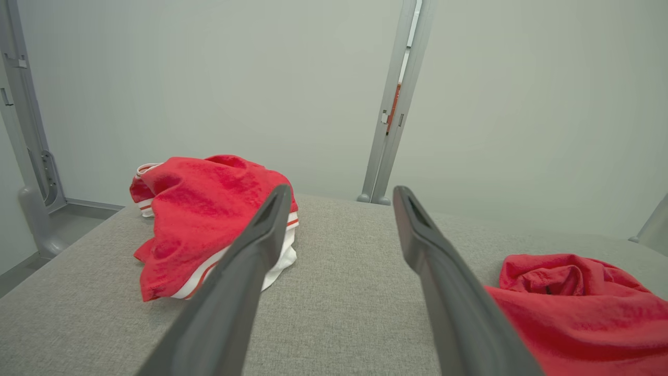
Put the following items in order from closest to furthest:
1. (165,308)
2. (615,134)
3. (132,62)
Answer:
1. (165,308)
2. (132,62)
3. (615,134)

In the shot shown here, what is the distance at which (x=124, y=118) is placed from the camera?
2.316ft

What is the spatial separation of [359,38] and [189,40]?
0.429 m

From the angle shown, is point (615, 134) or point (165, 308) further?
point (615, 134)

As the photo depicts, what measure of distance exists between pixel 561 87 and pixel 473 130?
257 mm

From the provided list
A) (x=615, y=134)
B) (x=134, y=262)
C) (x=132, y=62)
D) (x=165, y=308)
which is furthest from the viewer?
(x=615, y=134)

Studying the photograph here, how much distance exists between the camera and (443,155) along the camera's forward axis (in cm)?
75.1

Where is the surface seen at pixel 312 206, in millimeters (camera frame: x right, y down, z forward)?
(-36, 44, 439)

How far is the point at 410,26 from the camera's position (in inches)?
24.40

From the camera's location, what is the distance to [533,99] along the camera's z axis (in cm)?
68.6

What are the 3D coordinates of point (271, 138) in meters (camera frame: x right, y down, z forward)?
(-0.181, -0.121, 0.732)

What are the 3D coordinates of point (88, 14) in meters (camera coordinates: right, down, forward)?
(-0.619, -0.420, 0.601)

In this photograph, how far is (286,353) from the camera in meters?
0.212

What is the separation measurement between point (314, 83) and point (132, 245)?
53.6 centimetres

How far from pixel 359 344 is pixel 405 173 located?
60.7 centimetres

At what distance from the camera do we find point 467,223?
0.476m

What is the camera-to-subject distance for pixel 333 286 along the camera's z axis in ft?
0.916

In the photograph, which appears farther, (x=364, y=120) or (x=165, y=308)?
(x=364, y=120)

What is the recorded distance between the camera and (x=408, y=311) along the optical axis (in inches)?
10.43

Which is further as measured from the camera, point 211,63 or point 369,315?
point 211,63

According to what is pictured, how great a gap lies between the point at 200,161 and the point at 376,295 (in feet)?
0.812

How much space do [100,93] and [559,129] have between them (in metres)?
1.299

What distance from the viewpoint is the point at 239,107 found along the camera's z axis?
2.285 feet
